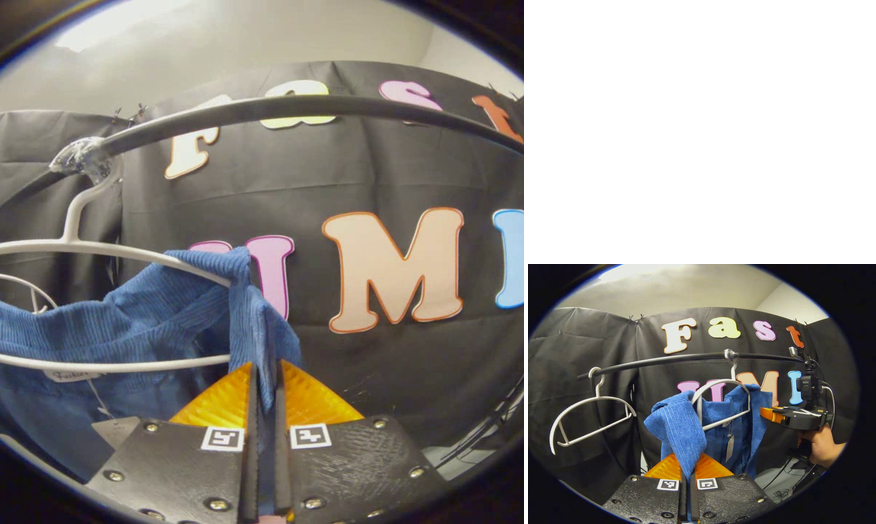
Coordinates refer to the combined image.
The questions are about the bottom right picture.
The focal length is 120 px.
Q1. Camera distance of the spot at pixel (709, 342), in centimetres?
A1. 71.7 cm

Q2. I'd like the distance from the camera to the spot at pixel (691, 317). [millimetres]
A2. 730 mm

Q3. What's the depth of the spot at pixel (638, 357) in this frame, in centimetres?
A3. 76.2 cm

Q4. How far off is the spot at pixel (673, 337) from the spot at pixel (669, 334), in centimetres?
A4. 5.7 cm

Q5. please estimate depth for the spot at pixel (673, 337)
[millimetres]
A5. 737 mm

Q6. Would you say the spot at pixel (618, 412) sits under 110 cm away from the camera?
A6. Yes

